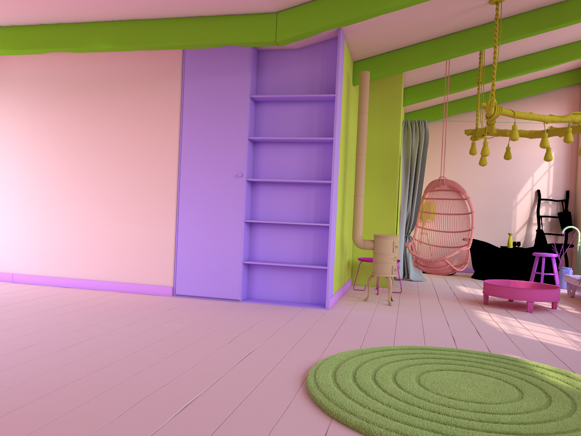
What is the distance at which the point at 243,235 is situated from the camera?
5715 mm

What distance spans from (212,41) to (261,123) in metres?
1.22

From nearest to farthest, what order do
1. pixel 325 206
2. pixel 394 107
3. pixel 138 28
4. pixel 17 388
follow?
pixel 17 388 < pixel 138 28 < pixel 325 206 < pixel 394 107

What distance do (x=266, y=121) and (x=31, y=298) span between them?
3.22 metres

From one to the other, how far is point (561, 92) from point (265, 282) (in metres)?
7.66

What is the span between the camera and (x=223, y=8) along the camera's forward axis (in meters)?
4.75

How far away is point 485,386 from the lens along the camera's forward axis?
297 cm

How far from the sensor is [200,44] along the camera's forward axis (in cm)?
499

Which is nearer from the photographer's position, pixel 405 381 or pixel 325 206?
pixel 405 381

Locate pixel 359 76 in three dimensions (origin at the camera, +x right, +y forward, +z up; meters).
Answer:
(0.91, 6.62, 1.94)

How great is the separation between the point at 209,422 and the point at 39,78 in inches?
218

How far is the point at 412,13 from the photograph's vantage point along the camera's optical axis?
5.50m

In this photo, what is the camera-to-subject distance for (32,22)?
17.6 feet

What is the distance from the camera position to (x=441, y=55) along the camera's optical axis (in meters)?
6.38

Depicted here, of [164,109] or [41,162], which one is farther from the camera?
[41,162]

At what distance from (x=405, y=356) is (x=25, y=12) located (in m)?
4.88

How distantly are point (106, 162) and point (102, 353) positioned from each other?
10.6ft

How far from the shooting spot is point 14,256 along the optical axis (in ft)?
21.1

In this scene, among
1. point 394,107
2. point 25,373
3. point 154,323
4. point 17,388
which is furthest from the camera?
point 394,107

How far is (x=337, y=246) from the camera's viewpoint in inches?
237

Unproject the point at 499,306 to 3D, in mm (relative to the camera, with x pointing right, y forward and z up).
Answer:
(2607, 6274, -1028)

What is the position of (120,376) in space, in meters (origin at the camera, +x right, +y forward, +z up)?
(-1.02, 3.01, -0.91)

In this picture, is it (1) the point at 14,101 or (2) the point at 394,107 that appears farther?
(2) the point at 394,107
